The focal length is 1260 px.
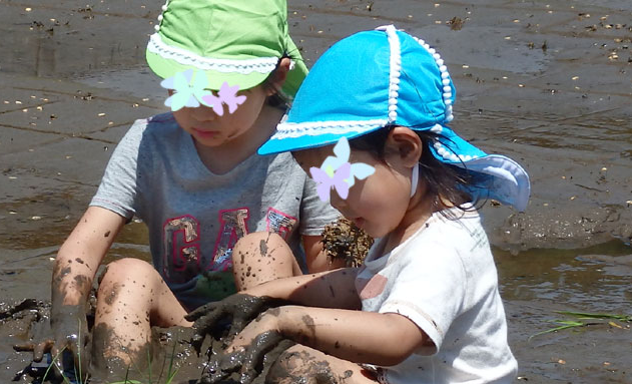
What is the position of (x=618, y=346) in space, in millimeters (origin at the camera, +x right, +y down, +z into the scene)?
(916, 467, 3796)

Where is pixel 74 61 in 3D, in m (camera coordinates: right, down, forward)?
(-1.50, -0.81, 7.84)

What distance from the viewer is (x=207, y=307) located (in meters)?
2.93

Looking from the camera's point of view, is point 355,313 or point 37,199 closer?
point 355,313

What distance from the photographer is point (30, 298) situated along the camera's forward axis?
391 centimetres

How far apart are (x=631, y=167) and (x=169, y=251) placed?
113 inches

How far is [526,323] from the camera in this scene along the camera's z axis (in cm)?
400

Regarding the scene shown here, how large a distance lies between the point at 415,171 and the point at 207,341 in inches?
40.2

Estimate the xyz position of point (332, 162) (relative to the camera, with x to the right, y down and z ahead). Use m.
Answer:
(0.03, -0.06, 2.63)

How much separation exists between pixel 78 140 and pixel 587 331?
3.06 m

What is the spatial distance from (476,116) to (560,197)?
55.4 inches

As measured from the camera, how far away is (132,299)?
333 cm

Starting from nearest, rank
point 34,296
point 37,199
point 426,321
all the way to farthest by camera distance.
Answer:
1. point 426,321
2. point 34,296
3. point 37,199

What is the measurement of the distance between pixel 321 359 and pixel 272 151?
1.68ft

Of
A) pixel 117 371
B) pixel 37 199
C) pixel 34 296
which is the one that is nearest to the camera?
pixel 117 371

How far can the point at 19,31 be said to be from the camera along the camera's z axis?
341 inches

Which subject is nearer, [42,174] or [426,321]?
[426,321]

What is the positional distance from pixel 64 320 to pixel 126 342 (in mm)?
173

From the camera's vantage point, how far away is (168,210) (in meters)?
3.57

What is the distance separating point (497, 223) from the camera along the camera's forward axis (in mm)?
4995

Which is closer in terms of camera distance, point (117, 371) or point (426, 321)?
point (426, 321)

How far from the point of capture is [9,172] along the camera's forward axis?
5591mm

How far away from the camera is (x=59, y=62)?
7.82m
